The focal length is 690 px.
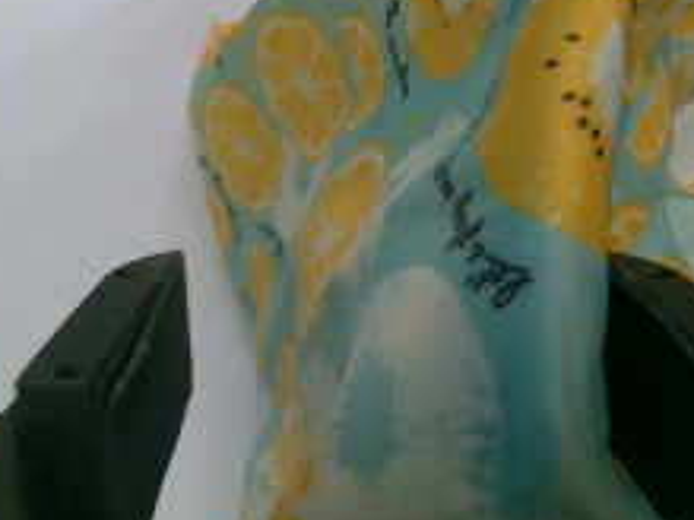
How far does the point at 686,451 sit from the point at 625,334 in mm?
16

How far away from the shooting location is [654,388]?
8.0 centimetres

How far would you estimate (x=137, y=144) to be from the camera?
0.351 metres

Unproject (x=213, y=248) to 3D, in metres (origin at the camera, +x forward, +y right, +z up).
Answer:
(0.337, -0.066, 0.005)

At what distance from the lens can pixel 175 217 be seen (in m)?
0.340

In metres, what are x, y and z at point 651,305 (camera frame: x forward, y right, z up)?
(0.082, 0.035, -0.005)

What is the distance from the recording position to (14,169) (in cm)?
33.6

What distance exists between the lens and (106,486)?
0.071 meters

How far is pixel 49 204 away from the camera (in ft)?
1.091

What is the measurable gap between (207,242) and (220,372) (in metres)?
0.065

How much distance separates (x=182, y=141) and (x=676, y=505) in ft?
1.041

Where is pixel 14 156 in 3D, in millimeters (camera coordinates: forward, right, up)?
(338, -167, 52)

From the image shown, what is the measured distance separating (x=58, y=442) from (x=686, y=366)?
6.7cm

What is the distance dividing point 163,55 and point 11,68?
79 millimetres

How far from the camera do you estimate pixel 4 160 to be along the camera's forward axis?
1.106 feet

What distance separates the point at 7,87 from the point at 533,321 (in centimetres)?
35.3

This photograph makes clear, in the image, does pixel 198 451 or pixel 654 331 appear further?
pixel 198 451

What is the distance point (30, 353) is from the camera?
1.008 ft

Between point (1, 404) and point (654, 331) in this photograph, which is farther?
point (1, 404)

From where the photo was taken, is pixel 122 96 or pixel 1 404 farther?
pixel 122 96

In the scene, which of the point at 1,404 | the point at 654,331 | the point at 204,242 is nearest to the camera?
the point at 654,331

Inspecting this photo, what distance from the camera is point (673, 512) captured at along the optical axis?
0.077 m

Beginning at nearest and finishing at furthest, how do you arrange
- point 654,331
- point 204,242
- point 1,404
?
point 654,331
point 1,404
point 204,242
